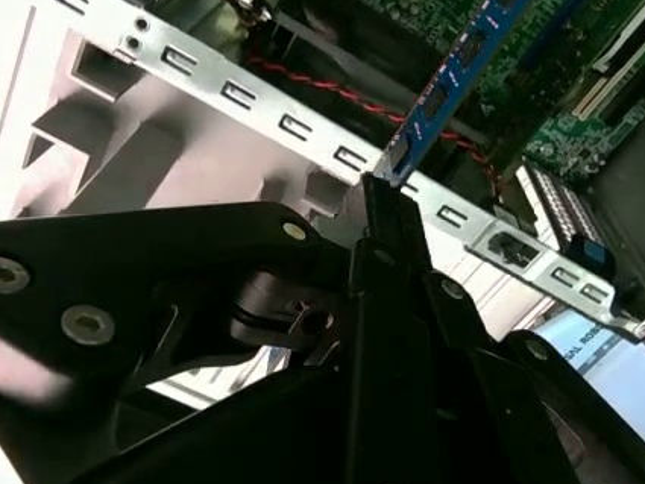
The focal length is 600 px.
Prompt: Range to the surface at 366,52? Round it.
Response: 24 centimetres

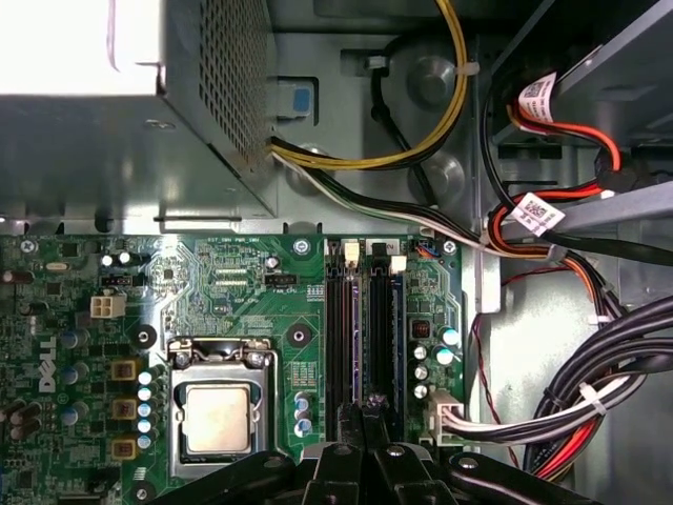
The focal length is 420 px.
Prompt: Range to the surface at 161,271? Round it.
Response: 20 centimetres

